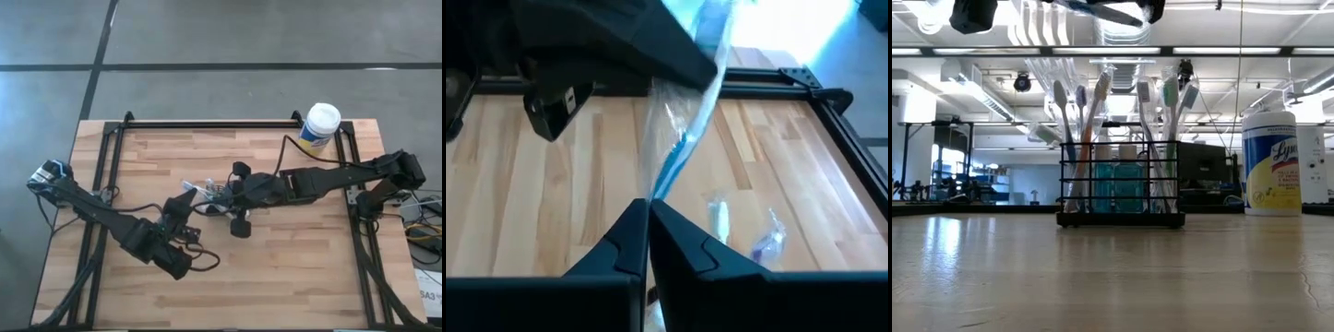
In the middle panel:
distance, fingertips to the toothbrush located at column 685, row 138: 3.7 cm
